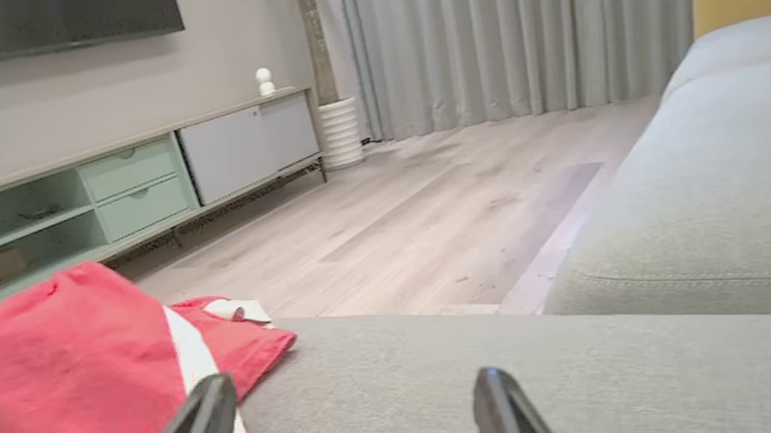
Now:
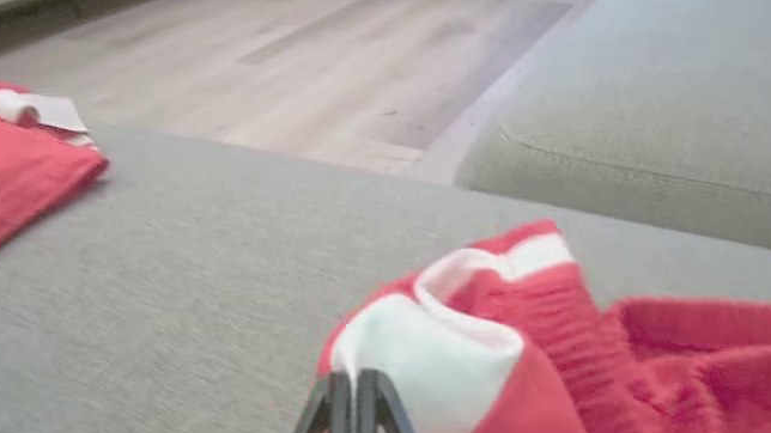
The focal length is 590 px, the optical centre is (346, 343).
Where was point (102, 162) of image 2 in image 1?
[293, 337]
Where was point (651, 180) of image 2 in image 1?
[713, 284]
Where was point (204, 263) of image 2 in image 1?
[393, 386]
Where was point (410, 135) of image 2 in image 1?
[483, 294]
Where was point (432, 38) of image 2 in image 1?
[484, 213]
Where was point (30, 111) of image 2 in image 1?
[239, 311]
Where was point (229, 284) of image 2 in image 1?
[417, 395]
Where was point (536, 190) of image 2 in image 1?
[618, 309]
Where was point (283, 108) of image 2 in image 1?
[367, 291]
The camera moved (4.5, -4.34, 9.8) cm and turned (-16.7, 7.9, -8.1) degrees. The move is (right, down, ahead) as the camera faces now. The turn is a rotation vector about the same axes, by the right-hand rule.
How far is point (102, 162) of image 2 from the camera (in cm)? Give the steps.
Same point in image 1: (293, 337)
Lens distortion: small
Corrected for the turn = (293, 337) rotated by (16.7, -7.9, 8.1) degrees = (219, 143)
Parallax in x = 219 - 102 = 117 px
Pixels from centre = 219 - 346 = -127 px
Depth = (focal length * move right - pixels from centre * move ahead) / parallax = (590 * 4.5 - (-127) * 9.8) / 117 = (2655 - (-1244.6)) / 117 = 3899.6 / 117 = 33.3 cm
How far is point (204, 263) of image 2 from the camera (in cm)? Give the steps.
Same point in image 1: (393, 386)
Lens distortion: small
Corrected for the turn = (393, 386) rotated by (16.7, -7.9, 8.1) degrees = (317, 213)
Parallax in x = 317 - 204 = 113 px
Pixels from centre = 317 - 346 = -29 px
Depth = (focal length * move right - pixels from centre * move ahead) / parallax = (590 * 4.5 - (-29) * 9.8) / 113 = (2655 - (-284.2)) / 113 = 2939.2 / 113 = 26.0 cm
